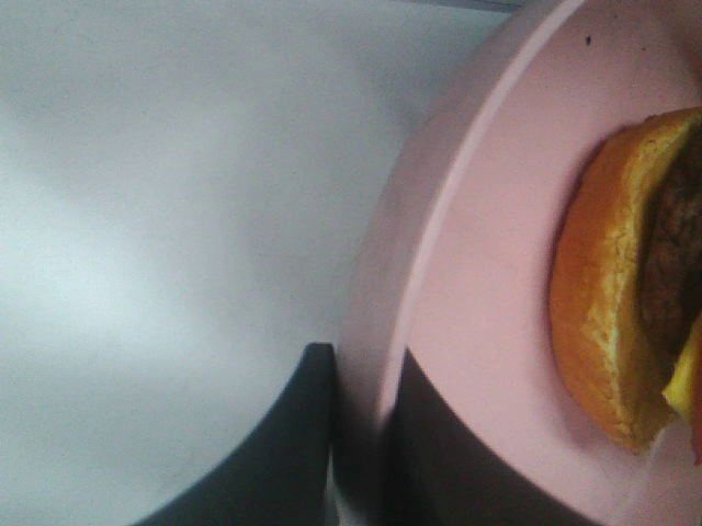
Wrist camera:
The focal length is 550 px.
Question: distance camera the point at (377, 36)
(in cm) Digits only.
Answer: 24.4

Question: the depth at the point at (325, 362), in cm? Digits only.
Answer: 10.6

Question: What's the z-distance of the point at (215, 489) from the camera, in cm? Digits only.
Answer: 6.6

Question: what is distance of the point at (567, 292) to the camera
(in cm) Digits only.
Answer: 16.4

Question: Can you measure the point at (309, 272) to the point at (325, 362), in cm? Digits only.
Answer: 14.0

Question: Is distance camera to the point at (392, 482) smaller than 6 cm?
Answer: No.

